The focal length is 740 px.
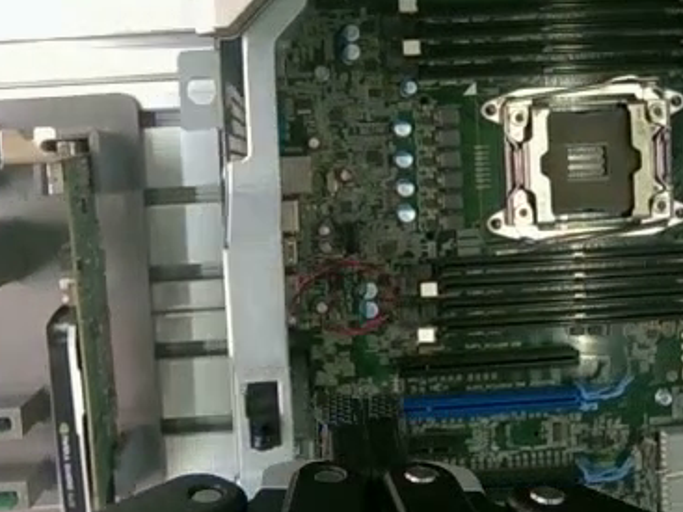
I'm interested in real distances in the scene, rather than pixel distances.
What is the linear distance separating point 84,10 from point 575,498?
344mm

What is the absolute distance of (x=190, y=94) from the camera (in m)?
0.22

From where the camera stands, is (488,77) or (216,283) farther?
(216,283)

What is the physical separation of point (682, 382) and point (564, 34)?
0.18 metres

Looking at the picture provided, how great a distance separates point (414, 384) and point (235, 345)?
176mm

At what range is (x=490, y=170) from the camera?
0.36 meters

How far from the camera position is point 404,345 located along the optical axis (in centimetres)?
36.9

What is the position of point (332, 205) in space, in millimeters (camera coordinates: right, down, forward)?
(-5, -25, 359)

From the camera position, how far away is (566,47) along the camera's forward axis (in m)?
0.35

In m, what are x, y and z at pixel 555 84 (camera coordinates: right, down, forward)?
(0.105, -0.084, 0.356)

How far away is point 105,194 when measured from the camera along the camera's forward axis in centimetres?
36.5

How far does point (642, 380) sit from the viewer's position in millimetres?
378

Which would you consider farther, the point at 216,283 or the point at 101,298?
the point at 216,283

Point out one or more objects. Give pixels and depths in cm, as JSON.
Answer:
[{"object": "processor socket", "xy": [585, 164], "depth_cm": 36.1}]

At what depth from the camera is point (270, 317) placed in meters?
0.21

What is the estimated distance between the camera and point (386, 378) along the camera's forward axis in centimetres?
37.1

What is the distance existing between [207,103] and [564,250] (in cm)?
21.5

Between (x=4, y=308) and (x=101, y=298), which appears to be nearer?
(x=101, y=298)
